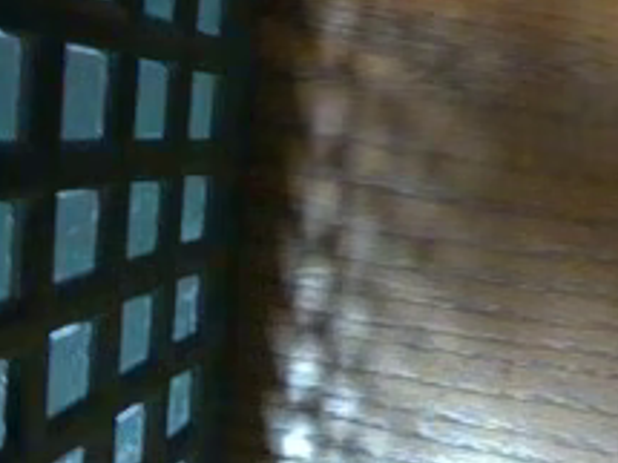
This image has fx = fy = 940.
What depth would a depth sensor at the camera report for the spot at column 536, row 452? (Unit: cm)
About 13.2 cm from the camera.
need distance the spot at column 400, row 165 to the spot at column 271, row 61
(Unit: cm)
Estimated: 2.4 cm.
what depth is the spot at column 271, row 61 at
(Unit: cm)
The camera is 14.0 cm from the spot at column 271, row 61.
Check whether the distance from the camera to the spot at column 349, row 87 is below 29 cm.
yes
Find the depth of the spot at column 294, row 392. (Unit: cm)
The spot at column 294, row 392 sits about 14.3 cm away.
Give the 3D distance separating the spot at column 294, row 392 and the spot at column 409, row 18. (Unit: cm)
The distance is about 5.7 cm.
